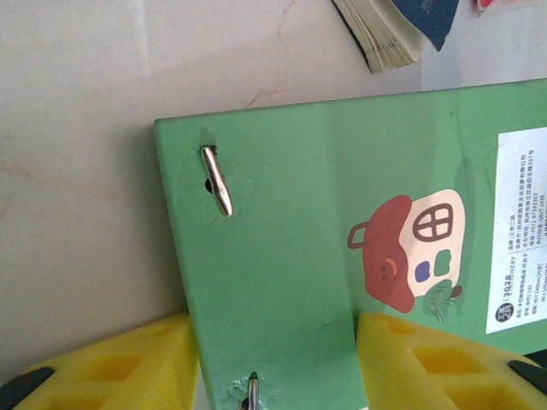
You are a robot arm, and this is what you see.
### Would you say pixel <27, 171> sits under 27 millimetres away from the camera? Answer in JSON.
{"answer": false}

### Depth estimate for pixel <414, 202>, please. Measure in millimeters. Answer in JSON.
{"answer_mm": 90}

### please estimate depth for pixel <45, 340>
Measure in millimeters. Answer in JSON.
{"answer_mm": 70}

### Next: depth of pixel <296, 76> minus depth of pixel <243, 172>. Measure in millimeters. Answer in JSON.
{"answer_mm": 37}

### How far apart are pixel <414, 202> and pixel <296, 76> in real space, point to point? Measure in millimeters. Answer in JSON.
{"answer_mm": 57}

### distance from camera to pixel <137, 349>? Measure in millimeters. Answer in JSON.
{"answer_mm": 71}

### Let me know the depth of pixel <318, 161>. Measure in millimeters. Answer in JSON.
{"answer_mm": 80}

